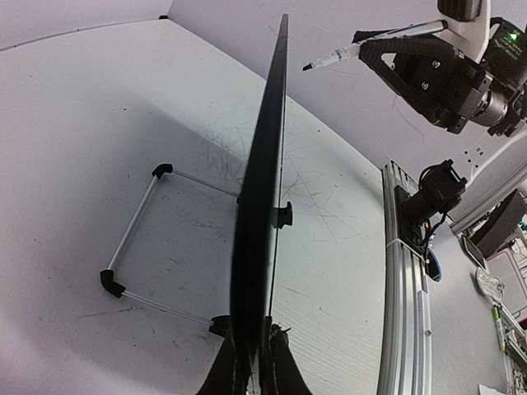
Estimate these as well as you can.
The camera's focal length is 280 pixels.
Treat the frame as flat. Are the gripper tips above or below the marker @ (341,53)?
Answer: In the frame, the gripper tips are below the marker @ (341,53).
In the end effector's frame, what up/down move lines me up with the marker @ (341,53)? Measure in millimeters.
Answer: Go 100 millimeters up.
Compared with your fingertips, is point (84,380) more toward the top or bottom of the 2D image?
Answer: Point (84,380) is nearer the bottom of the 2D image than the fingertips.
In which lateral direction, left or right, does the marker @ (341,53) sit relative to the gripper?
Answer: Right!
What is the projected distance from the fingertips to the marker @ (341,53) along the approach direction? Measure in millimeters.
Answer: 147 millimeters or so.
